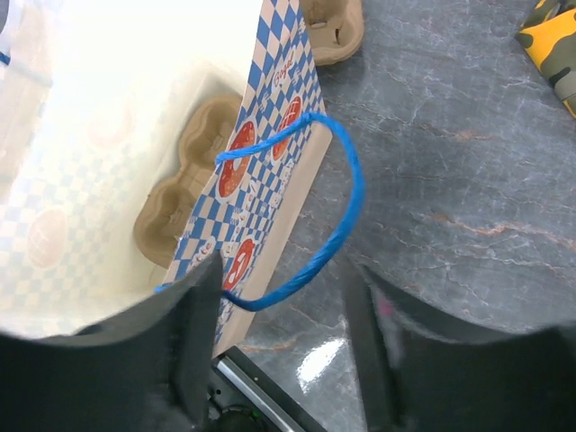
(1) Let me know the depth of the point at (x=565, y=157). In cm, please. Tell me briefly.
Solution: The point at (x=565, y=157) sits 38.0 cm from the camera.
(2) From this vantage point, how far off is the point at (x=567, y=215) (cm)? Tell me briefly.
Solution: The range from the camera to the point at (x=567, y=215) is 37.3 cm.
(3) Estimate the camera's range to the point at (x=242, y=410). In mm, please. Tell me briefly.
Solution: In this image, the depth of the point at (x=242, y=410) is roughly 413 mm.
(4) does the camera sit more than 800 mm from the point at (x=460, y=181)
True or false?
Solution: false
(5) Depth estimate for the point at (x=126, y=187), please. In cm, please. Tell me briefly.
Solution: The point at (x=126, y=187) has a depth from the camera of 37.1 cm.
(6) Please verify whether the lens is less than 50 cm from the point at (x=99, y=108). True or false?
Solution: true
